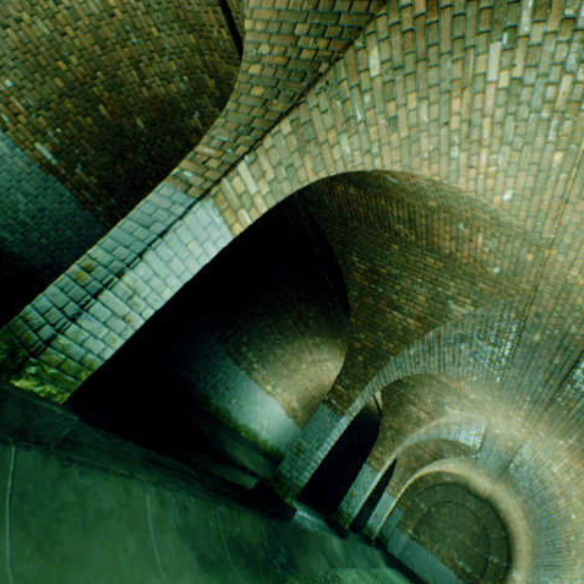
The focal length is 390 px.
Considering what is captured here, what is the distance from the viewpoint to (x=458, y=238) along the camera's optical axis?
204 inches

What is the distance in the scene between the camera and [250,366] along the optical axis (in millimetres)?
12845

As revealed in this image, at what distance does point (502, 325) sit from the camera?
5.89m

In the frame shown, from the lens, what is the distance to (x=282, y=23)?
10.5 feet

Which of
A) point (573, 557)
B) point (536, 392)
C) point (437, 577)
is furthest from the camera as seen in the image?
point (437, 577)

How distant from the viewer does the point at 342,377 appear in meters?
7.03

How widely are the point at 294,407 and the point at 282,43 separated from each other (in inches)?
580

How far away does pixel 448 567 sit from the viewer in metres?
16.7

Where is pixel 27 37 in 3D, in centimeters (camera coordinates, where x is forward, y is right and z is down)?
(571, -354, -346)

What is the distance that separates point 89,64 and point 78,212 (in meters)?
2.38

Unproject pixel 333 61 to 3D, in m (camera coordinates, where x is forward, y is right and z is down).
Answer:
(2.86, 0.32, -1.69)

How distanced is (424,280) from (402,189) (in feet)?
5.85

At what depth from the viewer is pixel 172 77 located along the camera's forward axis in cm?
636

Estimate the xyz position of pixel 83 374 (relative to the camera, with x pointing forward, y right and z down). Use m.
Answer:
(2.74, -1.36, 0.55)

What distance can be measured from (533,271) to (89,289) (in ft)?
15.8

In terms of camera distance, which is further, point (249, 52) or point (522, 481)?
point (522, 481)

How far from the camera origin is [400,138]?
3.49 metres

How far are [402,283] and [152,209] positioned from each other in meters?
4.63

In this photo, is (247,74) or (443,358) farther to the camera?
(443,358)

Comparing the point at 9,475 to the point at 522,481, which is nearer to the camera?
the point at 9,475

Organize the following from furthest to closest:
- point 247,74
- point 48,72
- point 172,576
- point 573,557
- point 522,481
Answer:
point 522,481 → point 573,557 → point 48,72 → point 247,74 → point 172,576

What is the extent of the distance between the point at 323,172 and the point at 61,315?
89.4 inches

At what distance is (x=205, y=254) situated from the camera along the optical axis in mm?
3057
